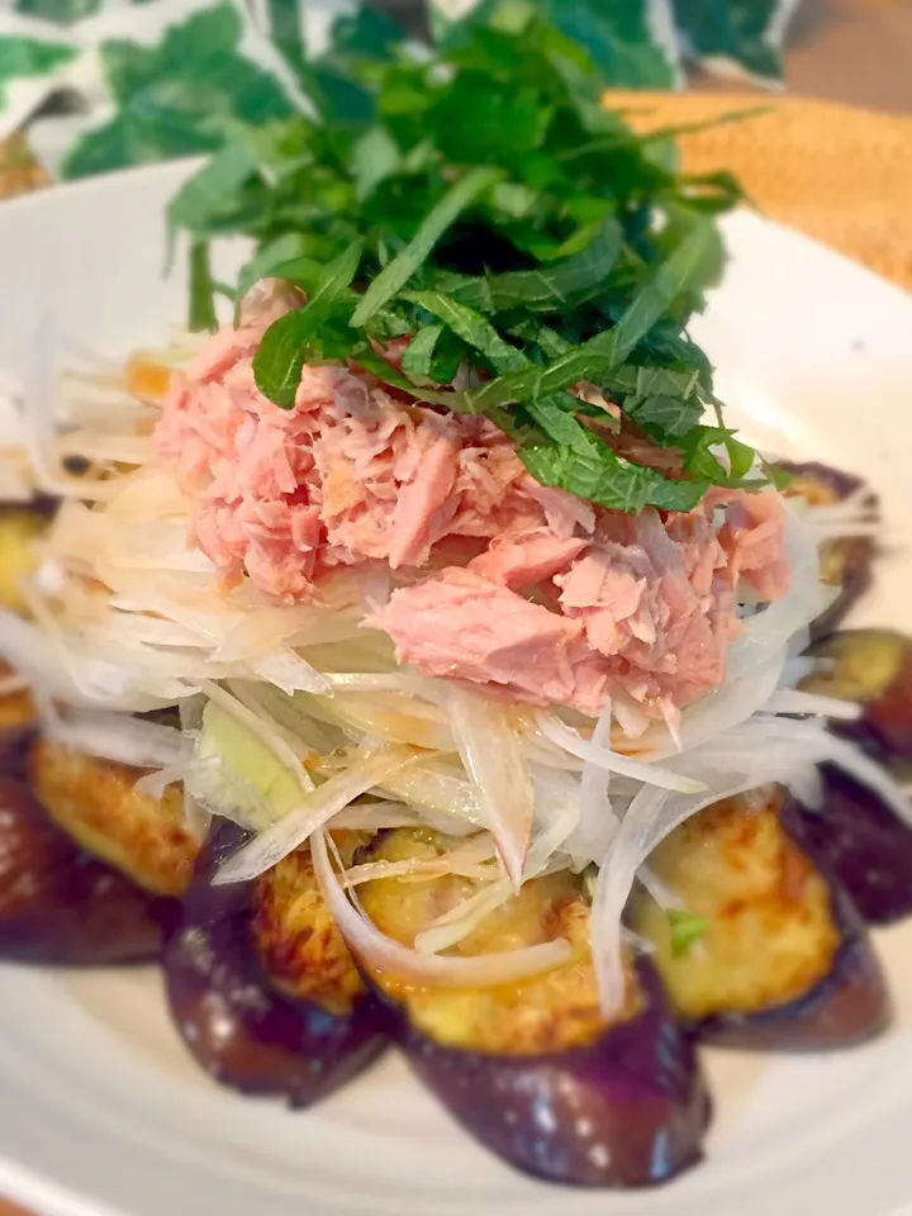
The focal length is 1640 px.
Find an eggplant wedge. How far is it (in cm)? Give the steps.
Position in the image: (541, 1038)
Edges: (359, 855), (678, 1172)
Apparent size = sqrt((678 - 359)^2 + (1172 - 855)^2) = 450 px
True size: about 5.0 cm
Depth = focal length * true size / apparent size = 1640 * 5.0 / 450 = 18.2 cm
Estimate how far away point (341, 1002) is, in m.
0.189
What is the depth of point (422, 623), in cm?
19.3
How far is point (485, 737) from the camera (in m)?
0.200
